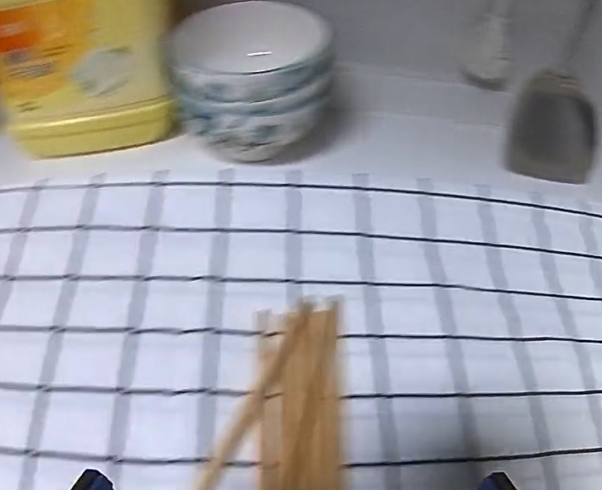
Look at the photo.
The depth at pixel (51, 71) is 328 mm.
Between the white checked cloth at (47, 366) and the metal spatula at (551, 117), the object deeper in the scene is the metal spatula.
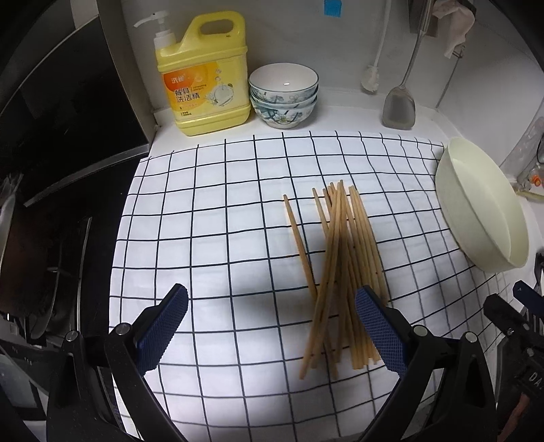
The depth at the dark grid at (218, 238) is 255 mm.
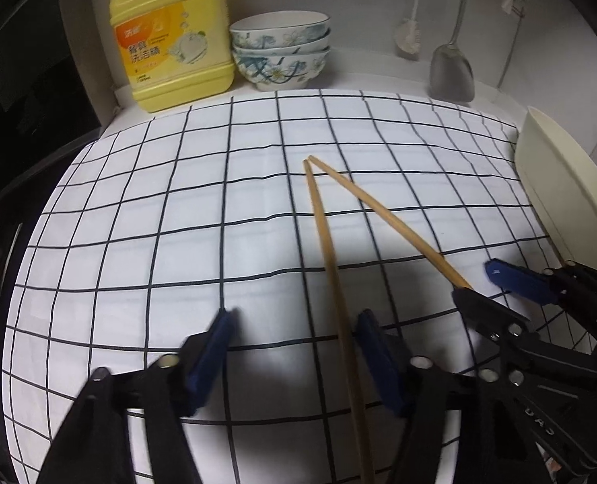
The depth at the spatula at (451, 71) is 249 mm.
